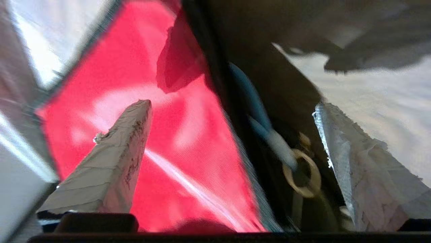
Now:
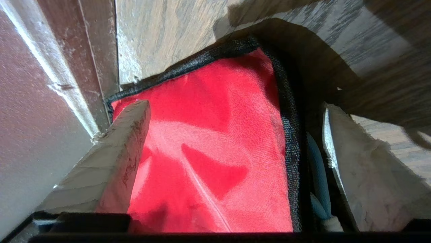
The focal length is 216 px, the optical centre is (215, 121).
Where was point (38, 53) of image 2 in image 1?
out of view
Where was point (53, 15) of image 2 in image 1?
out of view
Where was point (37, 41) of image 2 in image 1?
out of view
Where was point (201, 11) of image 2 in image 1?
out of view
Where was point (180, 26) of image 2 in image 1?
out of view
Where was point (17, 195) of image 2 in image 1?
out of view
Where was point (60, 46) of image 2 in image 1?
out of view
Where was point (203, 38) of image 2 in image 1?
out of view
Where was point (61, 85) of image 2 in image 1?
out of view
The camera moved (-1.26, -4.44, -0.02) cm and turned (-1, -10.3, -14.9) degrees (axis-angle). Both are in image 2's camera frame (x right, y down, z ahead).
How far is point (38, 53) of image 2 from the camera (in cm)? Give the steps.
In image 1: out of view, so can't triangulate
Depth ≈ 20.3 cm
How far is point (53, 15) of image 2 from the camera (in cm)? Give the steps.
In image 1: out of view, so can't triangulate
Depth ≈ 17.7 cm
